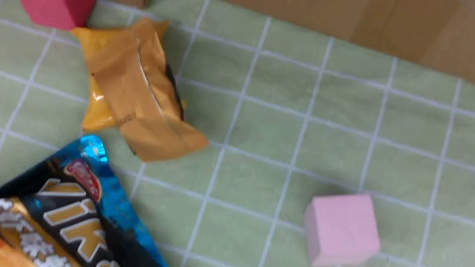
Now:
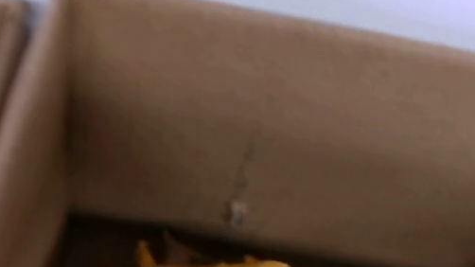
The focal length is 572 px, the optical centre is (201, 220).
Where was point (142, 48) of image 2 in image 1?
out of view
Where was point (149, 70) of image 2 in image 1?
out of view
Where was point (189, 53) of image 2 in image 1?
out of view
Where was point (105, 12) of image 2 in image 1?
out of view
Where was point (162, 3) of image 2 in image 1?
out of view
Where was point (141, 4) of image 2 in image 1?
out of view
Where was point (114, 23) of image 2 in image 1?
out of view
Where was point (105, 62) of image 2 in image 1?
out of view
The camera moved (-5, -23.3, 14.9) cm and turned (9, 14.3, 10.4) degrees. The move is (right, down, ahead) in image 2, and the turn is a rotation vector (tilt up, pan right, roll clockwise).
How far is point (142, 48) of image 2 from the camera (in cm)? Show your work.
In image 1: out of view, so can't triangulate
Depth ≈ 21.5 cm
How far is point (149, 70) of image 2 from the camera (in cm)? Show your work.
In image 1: out of view, so can't triangulate
Depth ≈ 22.4 cm
